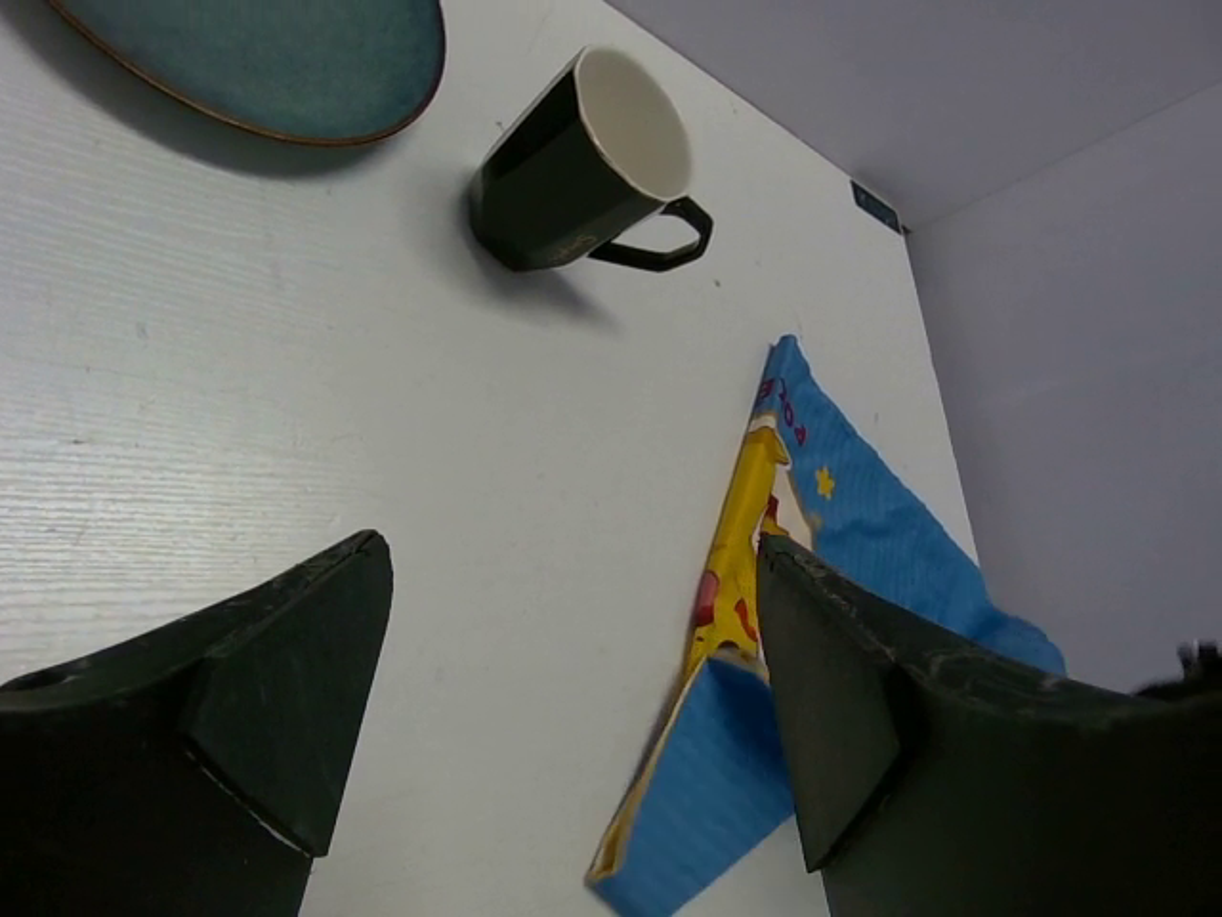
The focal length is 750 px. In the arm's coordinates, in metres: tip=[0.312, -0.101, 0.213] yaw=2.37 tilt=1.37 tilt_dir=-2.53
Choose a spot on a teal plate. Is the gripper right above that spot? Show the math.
Teal plate: at (302, 71)
Going straight down, the gripper lands at: (230, 663)
Error right in the image ≈ -0.029 m (measured in the arm's xy plane; from this camera angle, the point appears right of the landing spot)
Error up in the image ≈ 0.275 m
Image right, in the arm's axes = (cos(yaw), sin(yaw)) = (cos(2.37), sin(2.37)) = (-0.717, 0.697)
Image up, in the arm's axes = (-sin(yaw), cos(yaw)) = (-0.697, -0.717)
Move = error right × image right + error up × image up = -0.029 × (-0.717, 0.697) + 0.275 × (-0.697, -0.717) = (-0.171, -0.217) m
Goal = tip + move = (0.312, -0.101) + (-0.171, -0.217) = (0.141, -0.318) m
Length of the move = √((-0.171)² + (-0.217)²) = 0.276 m
Lined up (within 0.02 m)? 0.276 ≥ 0.02, so no
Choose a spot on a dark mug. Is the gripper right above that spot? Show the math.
Dark mug: at (596, 161)
Going straight down, the gripper lands at: (230, 663)
Error right in the image ≈ 0.080 m
Error up in the image ≈ 0.223 m
Image right, in the arm's axes = (cos(yaw), sin(yaw)) = (cos(2.37), sin(2.37)) = (-0.717, 0.697)
Image up, in the arm's axes = (-sin(yaw), cos(yaw)) = (-0.697, -0.717)
Move = error right × image right + error up × image up = 0.080 × (-0.717, 0.697) + 0.223 × (-0.697, -0.717) = (-0.213, -0.104) m
Goal = tip + move = (0.312, -0.101) + (-0.213, -0.104) = (0.099, -0.205) m
Length of the move = √((-0.213)² + (-0.104)²) = 0.237 m
Lined up (within 0.02 m)? 0.237 ≥ 0.02, so no
